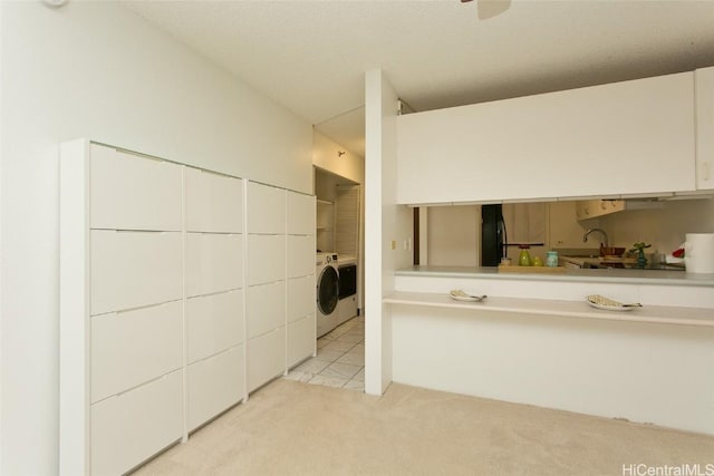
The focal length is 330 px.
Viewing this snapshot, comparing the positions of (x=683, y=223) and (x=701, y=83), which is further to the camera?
(x=683, y=223)

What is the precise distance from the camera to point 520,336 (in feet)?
8.07

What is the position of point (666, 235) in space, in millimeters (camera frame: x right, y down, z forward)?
(3066, -22, 3244)

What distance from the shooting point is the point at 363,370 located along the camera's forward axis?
307cm

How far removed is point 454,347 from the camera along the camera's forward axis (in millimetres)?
2643

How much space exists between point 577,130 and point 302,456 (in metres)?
2.82

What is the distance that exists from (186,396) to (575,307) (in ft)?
8.29

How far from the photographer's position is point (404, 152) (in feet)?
9.49

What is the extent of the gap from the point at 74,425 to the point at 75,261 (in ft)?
2.45

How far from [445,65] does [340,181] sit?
2827mm

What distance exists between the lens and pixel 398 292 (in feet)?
9.23

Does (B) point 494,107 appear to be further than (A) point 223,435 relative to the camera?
Yes

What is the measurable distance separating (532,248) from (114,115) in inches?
215

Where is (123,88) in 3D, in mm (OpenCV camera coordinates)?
(-1318, -843, 1848)

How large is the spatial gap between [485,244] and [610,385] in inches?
76.7

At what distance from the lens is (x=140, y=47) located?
6.33 feet

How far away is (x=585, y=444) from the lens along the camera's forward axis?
194cm

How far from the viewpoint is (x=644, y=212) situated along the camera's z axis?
3799 mm

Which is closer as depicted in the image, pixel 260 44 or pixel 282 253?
pixel 260 44

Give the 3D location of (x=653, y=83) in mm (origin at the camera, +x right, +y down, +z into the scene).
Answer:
(2010, -1052, 2223)

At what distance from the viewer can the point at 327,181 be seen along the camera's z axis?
518 centimetres
